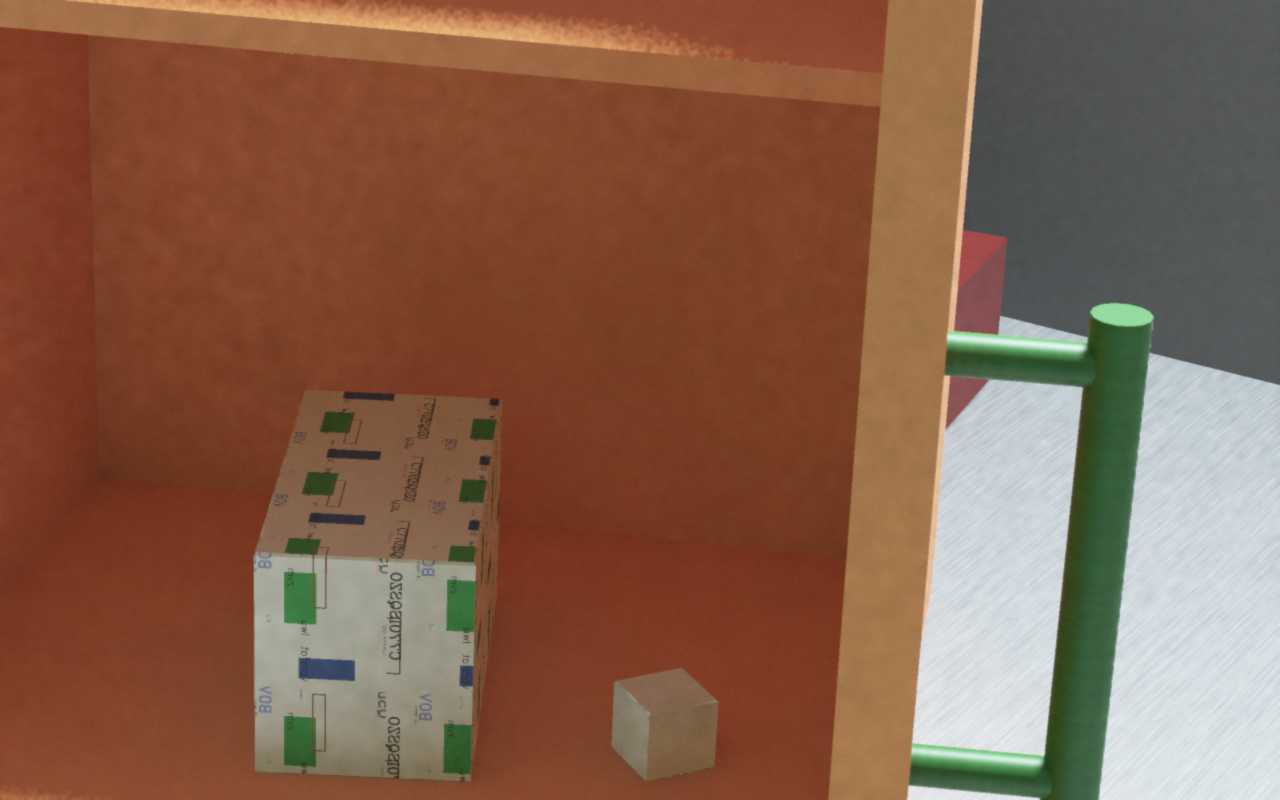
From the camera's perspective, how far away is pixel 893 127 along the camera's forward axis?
0.518m

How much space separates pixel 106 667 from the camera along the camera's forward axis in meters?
1.073

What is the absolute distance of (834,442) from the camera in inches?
45.65

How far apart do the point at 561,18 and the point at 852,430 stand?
1.032ft

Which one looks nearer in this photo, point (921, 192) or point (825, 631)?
point (921, 192)

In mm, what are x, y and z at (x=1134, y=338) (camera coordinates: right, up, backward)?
(86, 11, -553)

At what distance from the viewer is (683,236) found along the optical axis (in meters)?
1.139

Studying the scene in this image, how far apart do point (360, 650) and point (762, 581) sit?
0.209m

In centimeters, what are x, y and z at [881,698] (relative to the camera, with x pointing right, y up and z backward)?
(4.2, -5.2, -55.8)

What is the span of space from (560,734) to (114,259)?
27.1cm

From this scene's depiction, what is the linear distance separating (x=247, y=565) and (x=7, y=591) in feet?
0.283

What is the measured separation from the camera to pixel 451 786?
3.312 feet

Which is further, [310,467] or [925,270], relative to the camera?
[310,467]

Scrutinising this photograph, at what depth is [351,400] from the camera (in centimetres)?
109.6

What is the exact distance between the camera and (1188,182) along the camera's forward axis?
1370 mm

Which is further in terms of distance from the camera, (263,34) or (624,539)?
(624,539)

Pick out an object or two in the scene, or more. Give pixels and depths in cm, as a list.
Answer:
- cube (664,724): 101.1 cm

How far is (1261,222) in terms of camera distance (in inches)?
53.47
